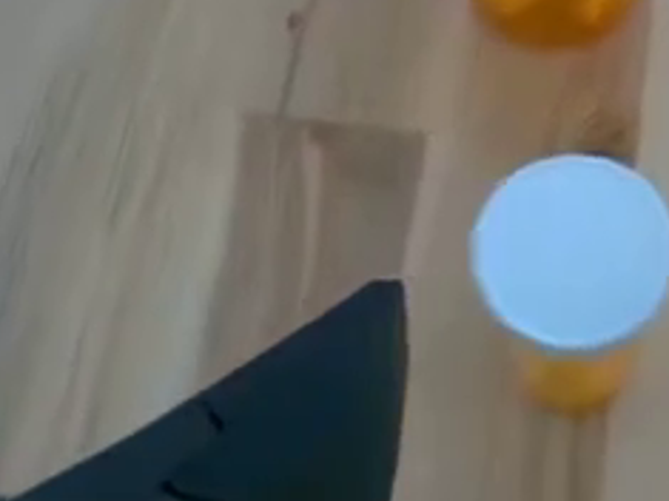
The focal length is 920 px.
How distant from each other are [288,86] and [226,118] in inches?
0.59

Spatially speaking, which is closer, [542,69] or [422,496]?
[422,496]

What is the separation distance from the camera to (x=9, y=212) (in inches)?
8.33

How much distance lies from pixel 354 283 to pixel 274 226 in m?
0.021

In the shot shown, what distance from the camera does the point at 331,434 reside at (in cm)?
8.0

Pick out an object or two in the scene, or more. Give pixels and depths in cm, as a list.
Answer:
- pale cap (573,277): 11.7 cm

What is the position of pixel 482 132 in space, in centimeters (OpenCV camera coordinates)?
(3.2, -2.5, 19.4)

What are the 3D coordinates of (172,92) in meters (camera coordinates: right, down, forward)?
(-0.035, -0.036, 0.213)

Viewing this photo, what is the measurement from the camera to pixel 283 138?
0.668 ft

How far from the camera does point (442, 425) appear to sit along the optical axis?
0.177 m

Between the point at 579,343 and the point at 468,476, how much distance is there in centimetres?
6.6

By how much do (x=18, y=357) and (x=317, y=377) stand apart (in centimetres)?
13.3

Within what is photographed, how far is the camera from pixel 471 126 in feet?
0.638

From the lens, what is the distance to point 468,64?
20.0 cm

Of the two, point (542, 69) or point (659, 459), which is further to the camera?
point (542, 69)

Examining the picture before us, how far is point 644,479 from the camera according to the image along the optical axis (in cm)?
16.5

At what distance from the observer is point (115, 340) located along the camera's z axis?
0.197 meters

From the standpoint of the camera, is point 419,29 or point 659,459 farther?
point 419,29
